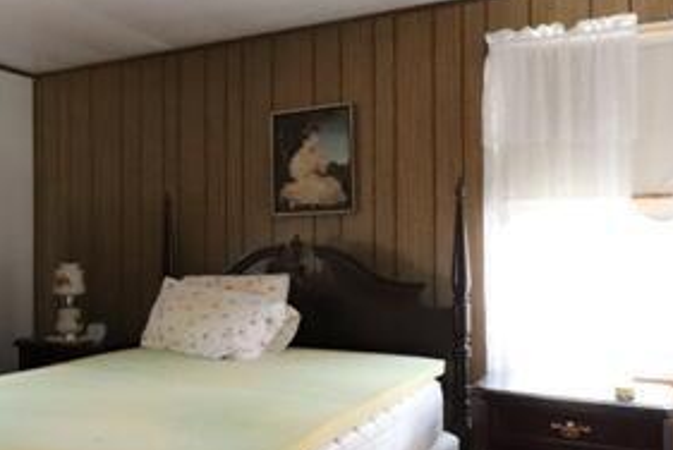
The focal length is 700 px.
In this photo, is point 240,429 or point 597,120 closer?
point 240,429

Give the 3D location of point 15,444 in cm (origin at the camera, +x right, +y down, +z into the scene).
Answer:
(-83, 57, 168)

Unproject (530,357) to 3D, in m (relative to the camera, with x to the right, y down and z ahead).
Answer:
(0.81, 0.59, 3.31)

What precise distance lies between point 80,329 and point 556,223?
2.67 metres

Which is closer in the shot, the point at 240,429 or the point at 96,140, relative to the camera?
the point at 240,429

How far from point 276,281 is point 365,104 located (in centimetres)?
101

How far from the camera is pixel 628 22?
3310 mm

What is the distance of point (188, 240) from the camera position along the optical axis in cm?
403

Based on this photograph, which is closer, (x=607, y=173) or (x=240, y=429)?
(x=240, y=429)

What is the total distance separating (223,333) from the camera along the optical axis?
3.19 metres

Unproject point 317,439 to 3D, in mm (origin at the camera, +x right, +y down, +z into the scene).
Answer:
(-65, 599, 1969)

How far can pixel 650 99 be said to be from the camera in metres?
3.38

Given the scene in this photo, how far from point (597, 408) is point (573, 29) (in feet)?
5.33

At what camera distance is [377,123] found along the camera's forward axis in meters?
3.69

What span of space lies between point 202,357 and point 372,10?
1.92m

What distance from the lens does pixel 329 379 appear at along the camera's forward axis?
105 inches

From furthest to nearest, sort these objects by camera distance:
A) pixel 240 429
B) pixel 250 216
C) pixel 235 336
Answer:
1. pixel 250 216
2. pixel 235 336
3. pixel 240 429

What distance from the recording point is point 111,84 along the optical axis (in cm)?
427

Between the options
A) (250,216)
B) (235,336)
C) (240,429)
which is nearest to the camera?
(240,429)

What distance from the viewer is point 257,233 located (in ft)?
12.7

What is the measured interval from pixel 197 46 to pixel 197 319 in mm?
1699

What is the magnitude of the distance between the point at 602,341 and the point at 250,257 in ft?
5.45

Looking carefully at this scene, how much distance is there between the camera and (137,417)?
2.00m
